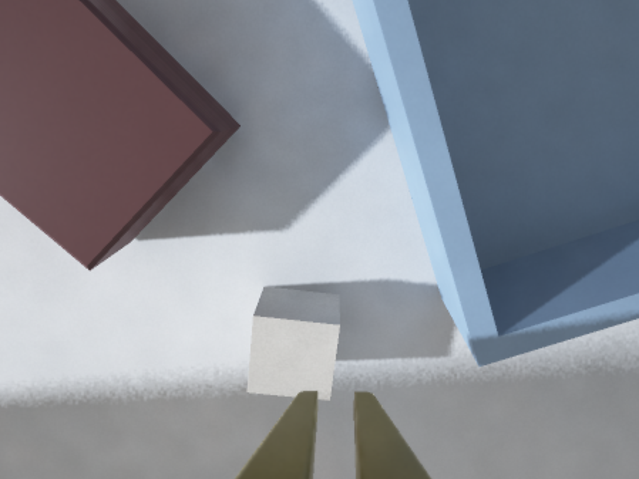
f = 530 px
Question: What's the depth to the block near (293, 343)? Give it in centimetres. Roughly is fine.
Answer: 16 cm

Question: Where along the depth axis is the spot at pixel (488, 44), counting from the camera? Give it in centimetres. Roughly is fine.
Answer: 16 cm

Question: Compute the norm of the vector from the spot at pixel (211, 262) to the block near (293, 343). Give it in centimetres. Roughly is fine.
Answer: 4 cm

